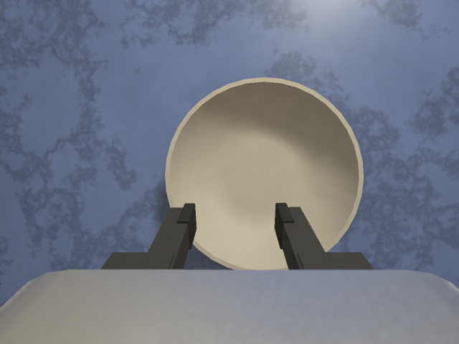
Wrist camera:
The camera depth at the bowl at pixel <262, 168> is 19.5 cm.
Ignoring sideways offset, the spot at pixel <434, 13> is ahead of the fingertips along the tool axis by 11.5 cm.
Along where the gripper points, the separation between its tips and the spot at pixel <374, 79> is 10.3 cm.
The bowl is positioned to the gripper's right.
